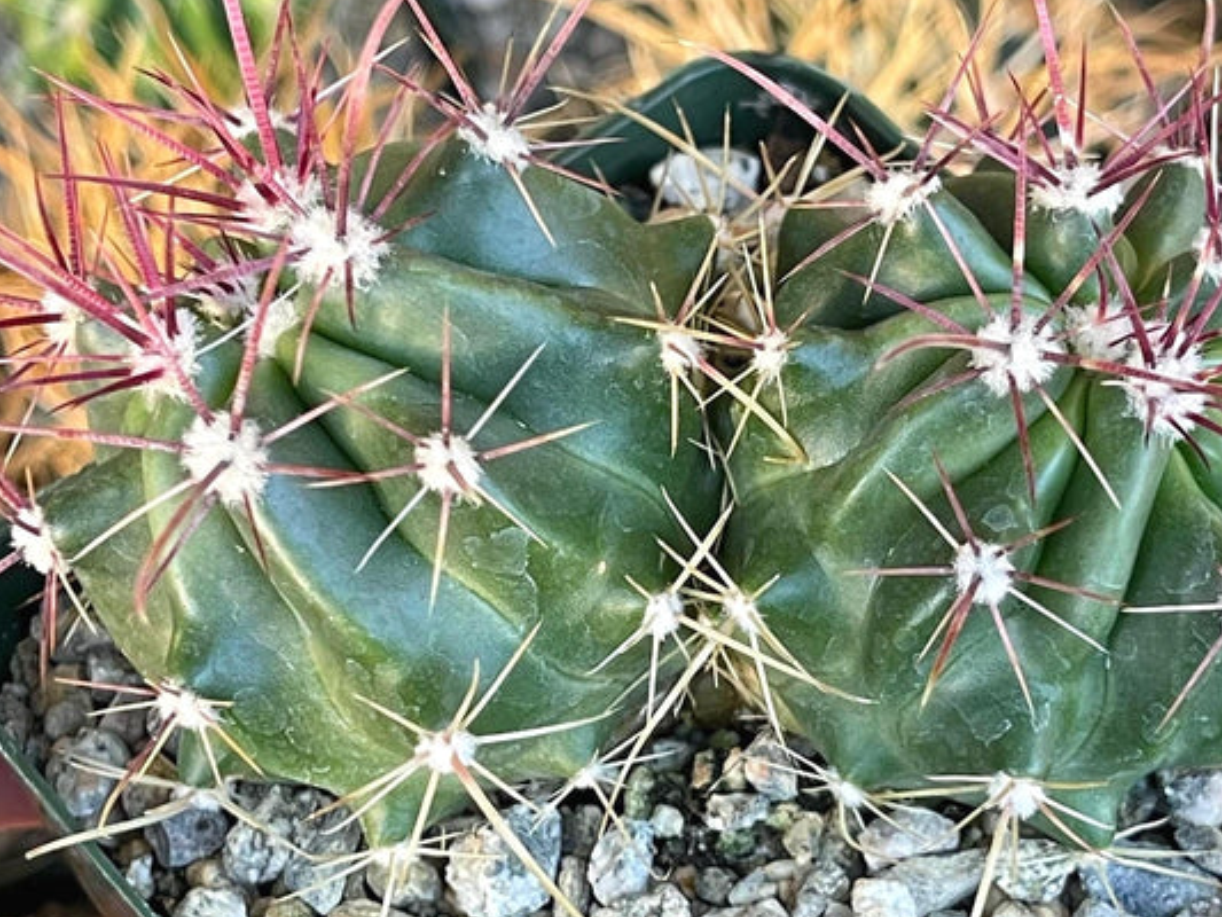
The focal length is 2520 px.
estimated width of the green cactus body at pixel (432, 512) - 0.064 m
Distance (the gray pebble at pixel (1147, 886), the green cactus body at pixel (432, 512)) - 0.076 m
